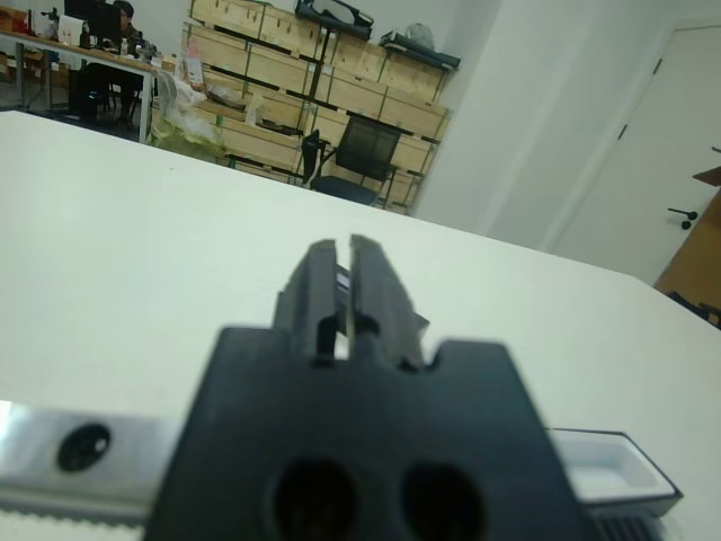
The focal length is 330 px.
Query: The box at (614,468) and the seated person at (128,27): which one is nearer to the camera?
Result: the box
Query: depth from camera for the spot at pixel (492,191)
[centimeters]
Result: approx. 281.7 cm
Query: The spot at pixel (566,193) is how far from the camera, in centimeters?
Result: approx. 274.7 cm
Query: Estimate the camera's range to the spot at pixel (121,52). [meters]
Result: approx. 3.270 m
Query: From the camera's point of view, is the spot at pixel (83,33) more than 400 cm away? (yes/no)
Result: no
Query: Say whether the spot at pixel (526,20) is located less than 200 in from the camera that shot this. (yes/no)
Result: yes
